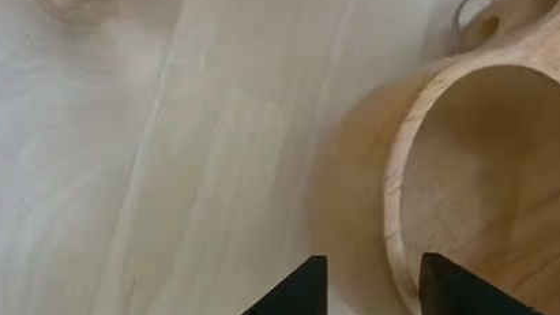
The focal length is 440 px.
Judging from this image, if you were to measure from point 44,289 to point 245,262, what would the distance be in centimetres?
6.5

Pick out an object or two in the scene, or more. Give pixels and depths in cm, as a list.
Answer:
- cup [496, 192]: 15.8 cm

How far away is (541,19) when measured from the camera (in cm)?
13.7

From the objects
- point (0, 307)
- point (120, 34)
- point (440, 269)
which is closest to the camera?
point (440, 269)

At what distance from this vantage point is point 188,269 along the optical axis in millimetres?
157

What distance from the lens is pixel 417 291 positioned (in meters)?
0.105

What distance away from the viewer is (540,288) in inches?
5.37

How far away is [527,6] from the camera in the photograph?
15.3cm

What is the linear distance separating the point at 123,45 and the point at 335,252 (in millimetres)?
99

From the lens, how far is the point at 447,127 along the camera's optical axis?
0.526 ft

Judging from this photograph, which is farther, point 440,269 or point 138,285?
point 138,285

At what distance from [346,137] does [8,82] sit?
0.344ft

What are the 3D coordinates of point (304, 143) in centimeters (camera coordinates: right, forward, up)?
(1.0, 17.7, 0.5)

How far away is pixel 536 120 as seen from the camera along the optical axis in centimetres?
14.4

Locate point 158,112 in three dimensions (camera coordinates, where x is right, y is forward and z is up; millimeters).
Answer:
(-41, 159, 15)

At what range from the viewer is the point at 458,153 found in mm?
162

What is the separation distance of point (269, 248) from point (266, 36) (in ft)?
0.268

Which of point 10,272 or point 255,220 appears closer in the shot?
point 10,272
